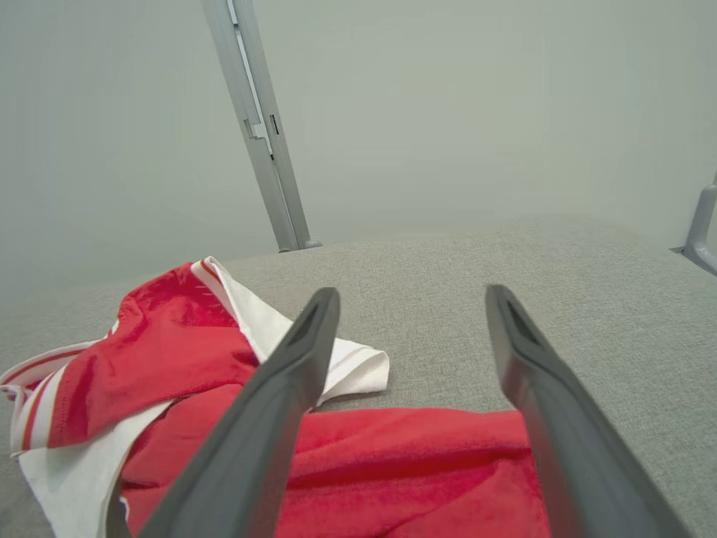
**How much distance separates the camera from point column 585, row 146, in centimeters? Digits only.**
74.3

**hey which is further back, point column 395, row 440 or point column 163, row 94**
point column 163, row 94

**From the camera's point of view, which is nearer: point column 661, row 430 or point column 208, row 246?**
point column 661, row 430

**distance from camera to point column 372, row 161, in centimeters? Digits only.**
75.5

